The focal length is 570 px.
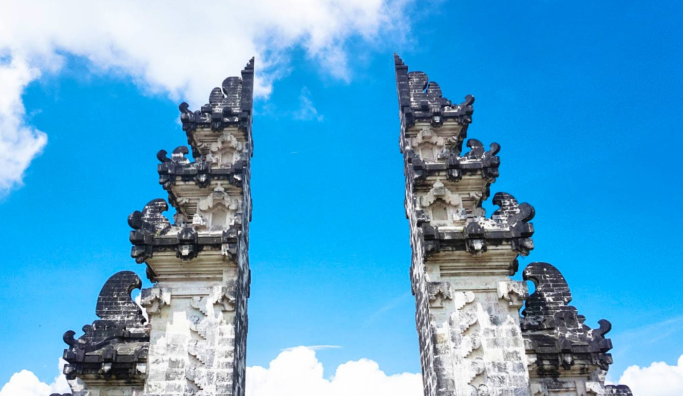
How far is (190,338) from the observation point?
12.1m

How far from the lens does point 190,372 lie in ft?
38.6

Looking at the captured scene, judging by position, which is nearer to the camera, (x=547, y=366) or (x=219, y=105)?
(x=547, y=366)

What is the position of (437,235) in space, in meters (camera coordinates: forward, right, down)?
(12.59, 2.13, 0.83)

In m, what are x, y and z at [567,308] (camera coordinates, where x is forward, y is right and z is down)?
(14.53, 5.75, 2.81)

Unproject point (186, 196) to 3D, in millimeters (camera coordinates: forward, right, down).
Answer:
(14360, -3903, -39)

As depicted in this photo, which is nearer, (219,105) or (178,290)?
(178,290)

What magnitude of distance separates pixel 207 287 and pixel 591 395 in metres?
9.14

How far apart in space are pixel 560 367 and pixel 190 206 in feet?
31.8

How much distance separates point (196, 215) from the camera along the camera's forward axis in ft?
44.3

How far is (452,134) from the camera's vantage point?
1539cm

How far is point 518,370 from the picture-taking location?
11739 mm

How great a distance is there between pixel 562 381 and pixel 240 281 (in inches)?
308

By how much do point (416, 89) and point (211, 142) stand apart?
589cm

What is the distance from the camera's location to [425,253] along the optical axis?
12.6 meters

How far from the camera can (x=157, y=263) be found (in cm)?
1273

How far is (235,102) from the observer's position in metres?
15.7

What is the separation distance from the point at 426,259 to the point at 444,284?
695 millimetres

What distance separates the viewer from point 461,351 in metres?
11.8

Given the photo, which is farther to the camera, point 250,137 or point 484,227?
point 250,137

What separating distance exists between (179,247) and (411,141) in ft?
21.6
